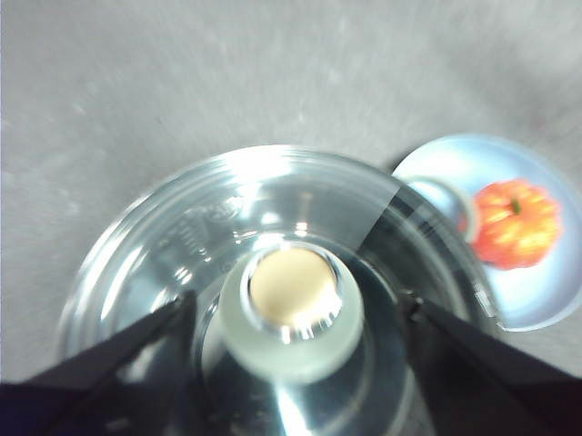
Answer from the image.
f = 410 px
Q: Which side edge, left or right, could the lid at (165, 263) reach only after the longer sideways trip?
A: right
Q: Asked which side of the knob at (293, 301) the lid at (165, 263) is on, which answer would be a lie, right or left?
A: right
